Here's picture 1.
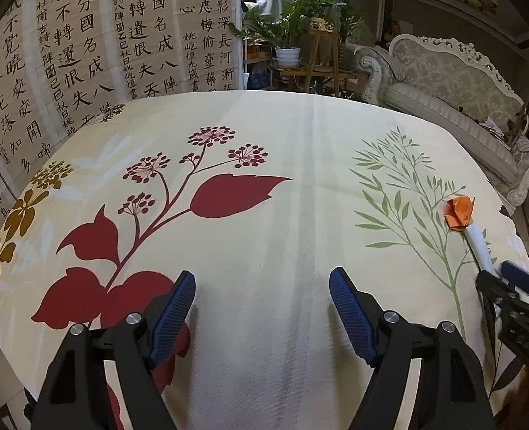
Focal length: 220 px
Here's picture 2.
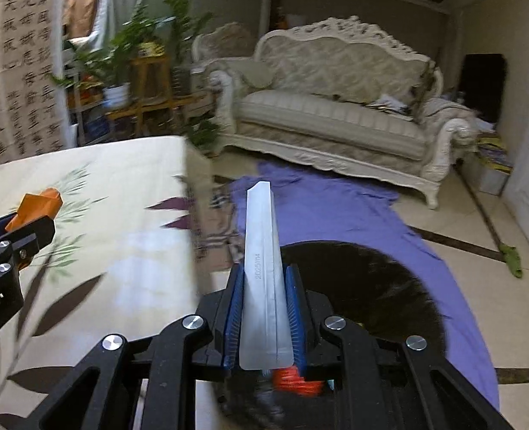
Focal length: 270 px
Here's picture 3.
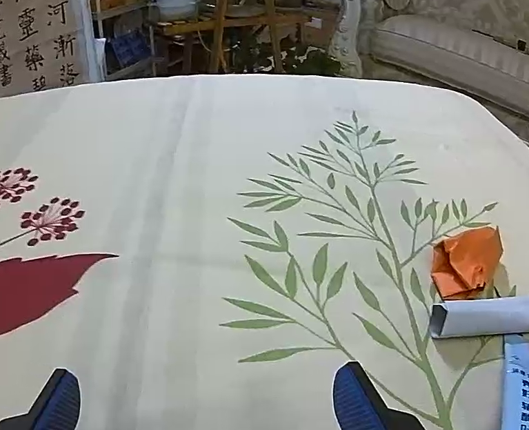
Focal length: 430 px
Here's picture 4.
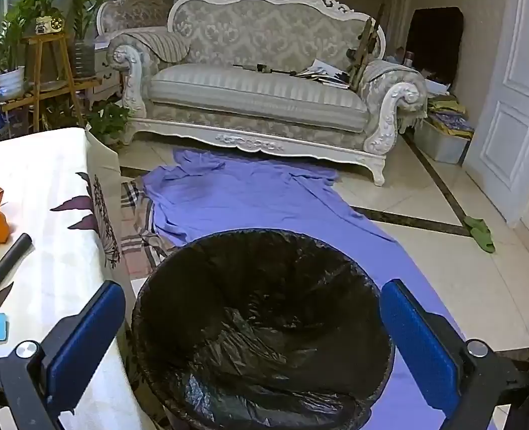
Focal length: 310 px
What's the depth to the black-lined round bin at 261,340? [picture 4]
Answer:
0.437 meters
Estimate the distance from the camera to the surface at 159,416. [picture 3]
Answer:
0.140 meters
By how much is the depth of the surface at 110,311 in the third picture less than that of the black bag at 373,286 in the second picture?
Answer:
0.182 meters
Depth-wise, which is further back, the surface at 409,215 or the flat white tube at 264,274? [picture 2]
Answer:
the surface at 409,215
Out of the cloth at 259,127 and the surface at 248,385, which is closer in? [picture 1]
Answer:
the surface at 248,385
